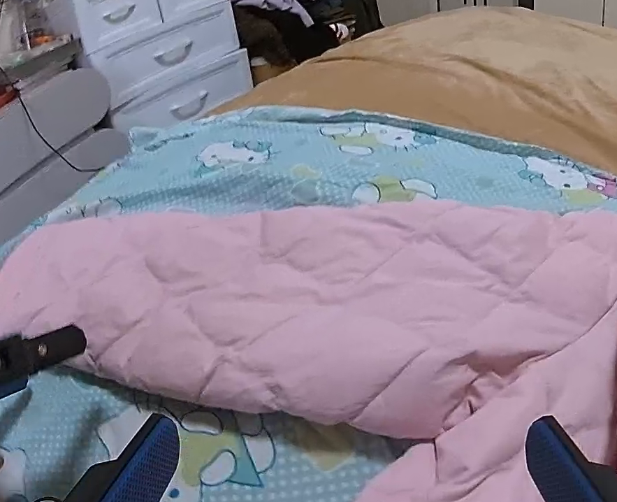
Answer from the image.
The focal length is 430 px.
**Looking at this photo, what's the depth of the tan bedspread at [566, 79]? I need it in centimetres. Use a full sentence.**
From where the picture was taken, the tan bedspread at [566, 79] is about 61.2 cm away.

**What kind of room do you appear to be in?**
It looks like a bedroom, with a bed and drawers in view.

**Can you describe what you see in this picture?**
A pink quilted piece of bedding lies on a light blue cartoon-print sheet, with a tan cover, white drawers and a pile of dark fabric behind it.

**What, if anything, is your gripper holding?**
Nothing that can be seen.

